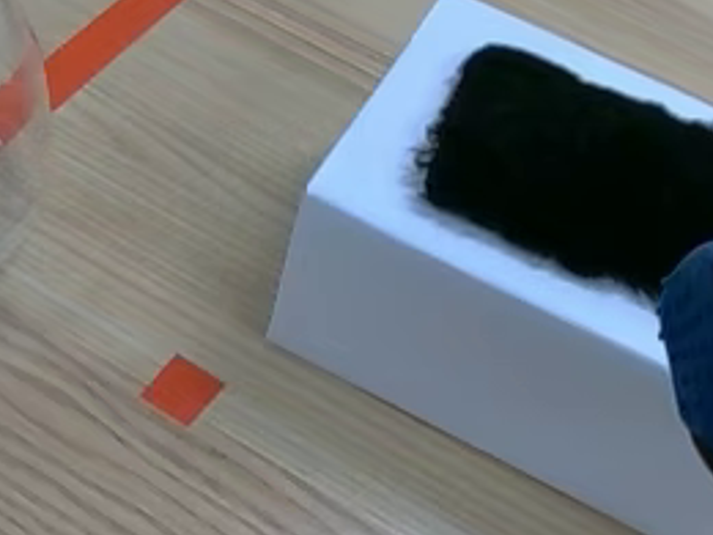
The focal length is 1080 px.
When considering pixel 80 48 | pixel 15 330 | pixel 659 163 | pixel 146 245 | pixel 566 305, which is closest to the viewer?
pixel 566 305

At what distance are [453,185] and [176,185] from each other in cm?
12.6

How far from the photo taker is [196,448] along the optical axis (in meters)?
0.325

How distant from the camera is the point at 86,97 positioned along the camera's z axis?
15.81 inches

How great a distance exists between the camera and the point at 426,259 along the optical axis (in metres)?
0.290

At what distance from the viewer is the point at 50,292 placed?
1.140 ft

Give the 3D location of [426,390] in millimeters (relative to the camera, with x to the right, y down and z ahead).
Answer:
(21, 38, 332)

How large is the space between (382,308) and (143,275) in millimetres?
92

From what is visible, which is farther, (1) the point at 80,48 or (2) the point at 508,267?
(1) the point at 80,48

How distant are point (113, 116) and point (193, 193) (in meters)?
0.046

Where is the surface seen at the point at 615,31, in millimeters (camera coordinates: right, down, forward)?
(118, -108, 491)

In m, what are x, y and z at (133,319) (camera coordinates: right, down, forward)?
(-0.073, 0.017, 0.348)

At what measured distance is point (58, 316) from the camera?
34.3cm

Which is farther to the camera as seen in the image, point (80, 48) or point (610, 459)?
point (80, 48)

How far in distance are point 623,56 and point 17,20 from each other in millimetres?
279

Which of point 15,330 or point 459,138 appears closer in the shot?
point 459,138

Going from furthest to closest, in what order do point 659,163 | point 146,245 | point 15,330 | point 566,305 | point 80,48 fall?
1. point 80,48
2. point 146,245
3. point 15,330
4. point 659,163
5. point 566,305

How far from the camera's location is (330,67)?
0.438 meters

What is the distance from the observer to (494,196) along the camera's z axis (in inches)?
11.71

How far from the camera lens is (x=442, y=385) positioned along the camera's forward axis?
32.6 cm

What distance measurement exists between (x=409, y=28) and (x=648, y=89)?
0.147m

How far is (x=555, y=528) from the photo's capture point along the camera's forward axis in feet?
1.099

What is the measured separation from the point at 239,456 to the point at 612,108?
153mm
